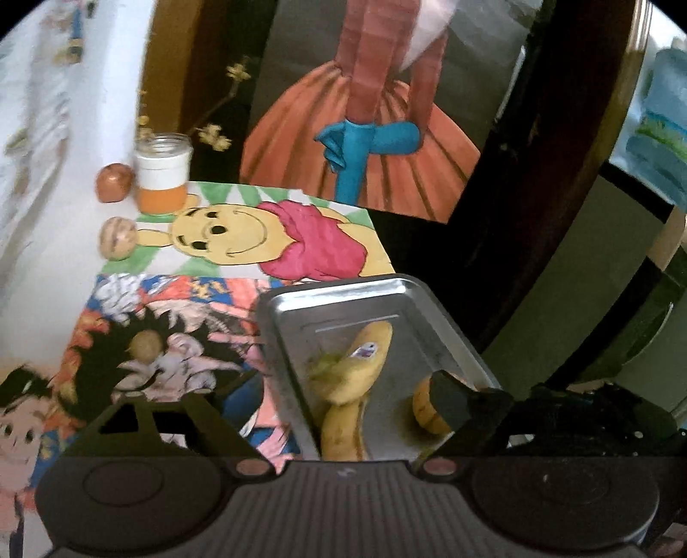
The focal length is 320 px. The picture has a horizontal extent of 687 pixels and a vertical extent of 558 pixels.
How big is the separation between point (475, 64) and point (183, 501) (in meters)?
0.884

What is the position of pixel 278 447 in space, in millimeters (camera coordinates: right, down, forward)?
(-51, 112, 217)

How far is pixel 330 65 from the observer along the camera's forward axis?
0.554 metres

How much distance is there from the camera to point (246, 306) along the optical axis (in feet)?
1.029

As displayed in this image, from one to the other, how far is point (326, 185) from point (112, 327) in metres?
0.624

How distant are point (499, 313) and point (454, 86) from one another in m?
0.623

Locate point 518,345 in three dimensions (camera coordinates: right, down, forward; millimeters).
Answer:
(464, 129, 770)

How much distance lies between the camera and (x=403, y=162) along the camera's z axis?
29.41 inches

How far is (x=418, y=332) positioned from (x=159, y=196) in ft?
1.263

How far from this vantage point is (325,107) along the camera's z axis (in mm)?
622

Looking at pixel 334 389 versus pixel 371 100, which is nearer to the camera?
pixel 334 389

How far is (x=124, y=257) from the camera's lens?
0.304 metres

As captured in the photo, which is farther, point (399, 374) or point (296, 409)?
point (399, 374)

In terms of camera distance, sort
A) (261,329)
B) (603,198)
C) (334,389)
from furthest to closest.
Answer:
(603,198), (261,329), (334,389)

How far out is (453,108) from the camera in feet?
2.165

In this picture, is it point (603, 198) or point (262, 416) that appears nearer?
point (262, 416)

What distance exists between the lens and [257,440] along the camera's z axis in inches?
8.55

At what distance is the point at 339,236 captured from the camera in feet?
1.559

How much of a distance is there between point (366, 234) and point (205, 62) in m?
0.443

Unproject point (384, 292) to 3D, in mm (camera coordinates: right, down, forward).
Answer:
(45, -7, 372)

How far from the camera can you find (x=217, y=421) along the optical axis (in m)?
0.079

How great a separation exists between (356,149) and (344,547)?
2.529 feet

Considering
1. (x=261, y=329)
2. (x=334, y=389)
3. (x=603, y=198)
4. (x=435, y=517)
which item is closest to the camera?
(x=435, y=517)
